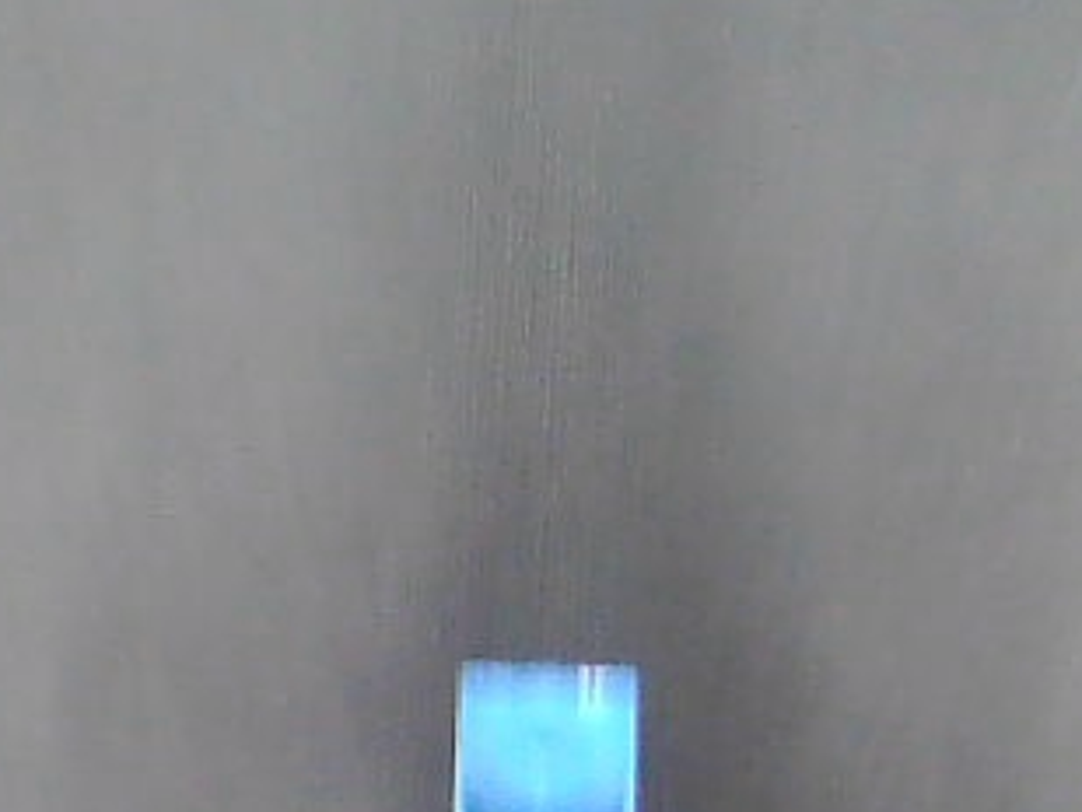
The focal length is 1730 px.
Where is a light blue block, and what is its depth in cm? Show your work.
Location: (544, 729)
Opposite edges: (457, 768), (636, 773)
Span in the image = √((636 - 457)² + (773 - 768)²) = 179 px
Actual span ≈ 1.2 cm
Distance = focal length × actual span / span in the image = 1730 × 1.2 / 179 = 11.6 cm
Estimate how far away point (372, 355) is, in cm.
35.4
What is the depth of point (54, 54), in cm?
37.6
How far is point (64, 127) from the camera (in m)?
0.371
